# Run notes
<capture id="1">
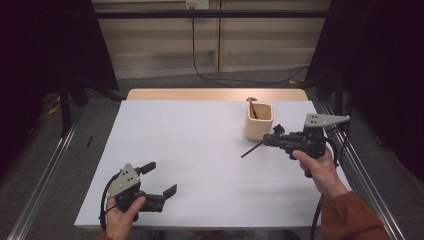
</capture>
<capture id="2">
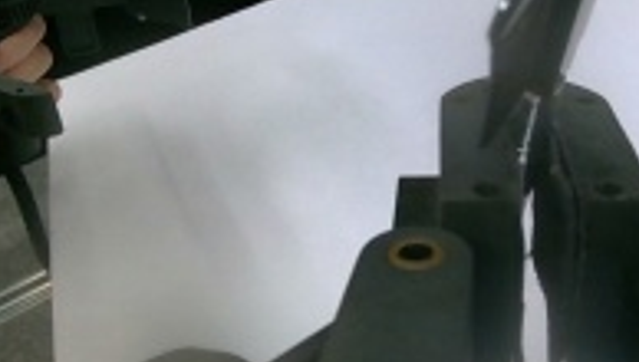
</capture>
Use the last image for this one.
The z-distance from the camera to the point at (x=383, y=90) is 47 cm.
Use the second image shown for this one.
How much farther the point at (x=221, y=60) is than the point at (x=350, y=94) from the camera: 9 cm.
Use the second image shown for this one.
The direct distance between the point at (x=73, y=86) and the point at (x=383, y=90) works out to 27 cm.
